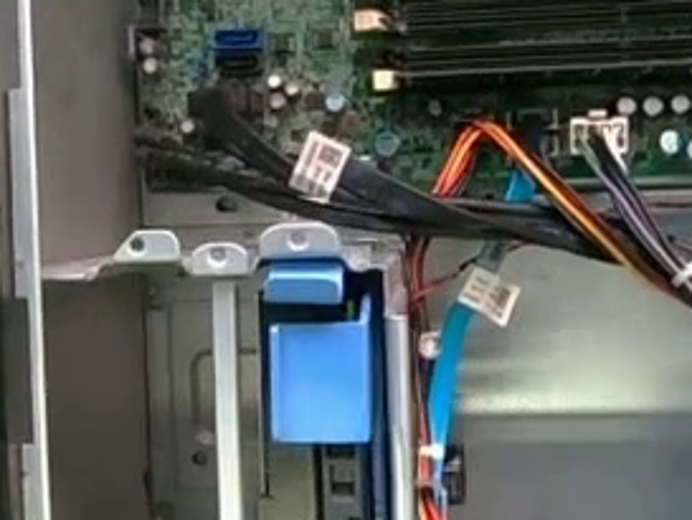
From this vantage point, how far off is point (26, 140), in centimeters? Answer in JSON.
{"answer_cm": 21.3}
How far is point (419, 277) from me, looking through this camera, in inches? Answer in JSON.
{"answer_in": 12.0}
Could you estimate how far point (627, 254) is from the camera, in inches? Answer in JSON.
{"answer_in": 11.7}
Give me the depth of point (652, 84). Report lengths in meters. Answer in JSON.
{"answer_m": 0.343}
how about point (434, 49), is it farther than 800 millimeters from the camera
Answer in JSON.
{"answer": false}
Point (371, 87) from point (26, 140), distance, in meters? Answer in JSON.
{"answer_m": 0.163}
